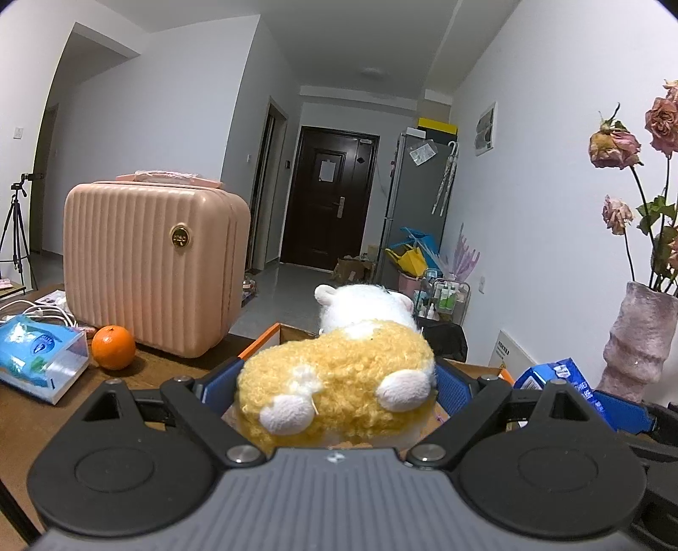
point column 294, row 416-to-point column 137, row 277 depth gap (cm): 26.5
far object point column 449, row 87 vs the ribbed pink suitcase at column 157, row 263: point column 449, row 87
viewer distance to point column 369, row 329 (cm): 13.6
